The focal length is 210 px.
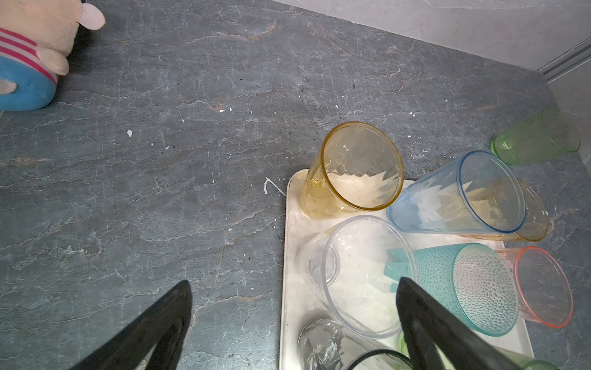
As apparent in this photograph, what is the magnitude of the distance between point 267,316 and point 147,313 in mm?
225

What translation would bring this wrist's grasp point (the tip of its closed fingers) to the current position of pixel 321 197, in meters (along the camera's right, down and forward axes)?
(0.028, -0.030, 0.118)

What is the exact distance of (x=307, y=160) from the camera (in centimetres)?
34.1

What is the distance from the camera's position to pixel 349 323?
0.154m

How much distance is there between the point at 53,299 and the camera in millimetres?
225

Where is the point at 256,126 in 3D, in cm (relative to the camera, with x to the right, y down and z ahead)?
(-6.4, -7.6, 33.9)

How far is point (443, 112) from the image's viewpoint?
446 millimetres

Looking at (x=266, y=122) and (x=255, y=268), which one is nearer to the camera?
(x=255, y=268)

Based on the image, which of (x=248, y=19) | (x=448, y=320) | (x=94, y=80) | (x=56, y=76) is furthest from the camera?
(x=248, y=19)

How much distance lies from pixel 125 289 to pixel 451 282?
0.353 m

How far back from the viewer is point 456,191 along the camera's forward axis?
21.3 centimetres

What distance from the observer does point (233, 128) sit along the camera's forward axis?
329mm

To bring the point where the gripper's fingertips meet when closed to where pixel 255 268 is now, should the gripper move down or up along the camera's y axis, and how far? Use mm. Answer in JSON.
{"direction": "down", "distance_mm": 64}

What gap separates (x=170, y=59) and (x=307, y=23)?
27.8 cm

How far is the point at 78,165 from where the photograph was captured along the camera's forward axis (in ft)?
0.882

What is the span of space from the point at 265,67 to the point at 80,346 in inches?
16.75

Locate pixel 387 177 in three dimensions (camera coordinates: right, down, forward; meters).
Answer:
(0.092, 0.002, 0.206)

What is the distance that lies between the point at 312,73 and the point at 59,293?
0.456 metres

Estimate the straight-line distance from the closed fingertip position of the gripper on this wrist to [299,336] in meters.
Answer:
0.214

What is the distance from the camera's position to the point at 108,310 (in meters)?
0.231

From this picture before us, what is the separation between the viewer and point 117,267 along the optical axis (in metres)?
0.245

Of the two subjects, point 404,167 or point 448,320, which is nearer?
point 448,320

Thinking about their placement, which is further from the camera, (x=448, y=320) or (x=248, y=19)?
(x=248, y=19)

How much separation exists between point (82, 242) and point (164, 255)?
0.302 feet

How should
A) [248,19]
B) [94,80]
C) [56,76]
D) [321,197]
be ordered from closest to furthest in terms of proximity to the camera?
1. [321,197]
2. [56,76]
3. [94,80]
4. [248,19]

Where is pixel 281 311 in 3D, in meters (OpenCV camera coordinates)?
(-0.018, 0.161, 0.262)

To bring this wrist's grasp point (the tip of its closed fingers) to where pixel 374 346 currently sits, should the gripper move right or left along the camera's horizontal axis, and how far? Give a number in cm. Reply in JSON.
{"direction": "right", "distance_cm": 5.9}
